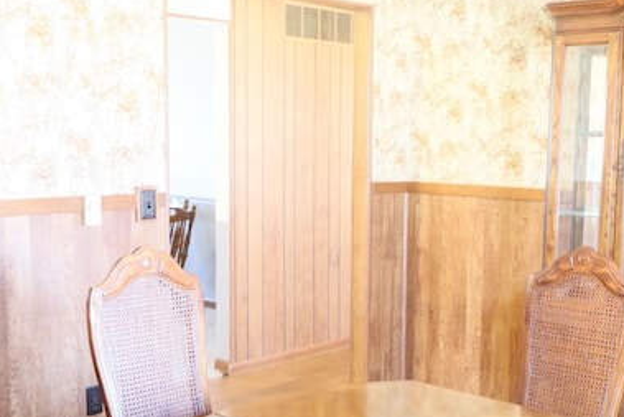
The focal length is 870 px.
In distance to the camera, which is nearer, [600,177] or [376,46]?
[600,177]

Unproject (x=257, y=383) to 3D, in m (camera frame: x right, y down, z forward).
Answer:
(-0.28, 0.89, 4.45)

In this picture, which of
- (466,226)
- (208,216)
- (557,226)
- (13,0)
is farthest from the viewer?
(208,216)

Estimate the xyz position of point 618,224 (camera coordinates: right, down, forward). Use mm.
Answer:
(1228, 65, 3444)

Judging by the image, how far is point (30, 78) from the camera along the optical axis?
3.18 m

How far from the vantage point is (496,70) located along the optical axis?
4253 millimetres

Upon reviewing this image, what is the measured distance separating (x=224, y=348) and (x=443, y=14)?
6.86 ft

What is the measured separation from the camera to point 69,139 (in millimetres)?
3296

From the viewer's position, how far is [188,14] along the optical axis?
454 cm

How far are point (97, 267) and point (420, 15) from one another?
2.21 metres

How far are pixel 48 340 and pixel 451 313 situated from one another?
2.11m

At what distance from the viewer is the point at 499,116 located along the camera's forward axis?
4.24m

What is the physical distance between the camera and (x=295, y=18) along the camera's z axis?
4494mm

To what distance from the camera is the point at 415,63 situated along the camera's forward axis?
462 cm

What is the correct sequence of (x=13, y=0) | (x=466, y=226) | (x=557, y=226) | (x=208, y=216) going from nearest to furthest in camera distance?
(x=13, y=0), (x=557, y=226), (x=466, y=226), (x=208, y=216)

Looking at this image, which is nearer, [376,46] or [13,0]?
[13,0]

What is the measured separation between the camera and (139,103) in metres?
3.49

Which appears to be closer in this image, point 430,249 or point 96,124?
point 96,124

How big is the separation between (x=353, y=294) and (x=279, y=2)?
1.53m

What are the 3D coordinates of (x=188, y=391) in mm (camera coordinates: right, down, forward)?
(-346, 514, 2461)

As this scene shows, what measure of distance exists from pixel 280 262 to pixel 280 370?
563 millimetres

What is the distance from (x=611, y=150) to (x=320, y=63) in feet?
5.69

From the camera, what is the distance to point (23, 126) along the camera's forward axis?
125 inches
